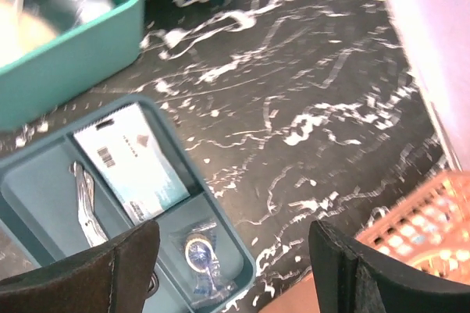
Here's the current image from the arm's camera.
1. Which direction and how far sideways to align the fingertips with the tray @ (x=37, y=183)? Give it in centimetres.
Left by 17.8 centimeters
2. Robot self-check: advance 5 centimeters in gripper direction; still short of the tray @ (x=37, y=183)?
Yes
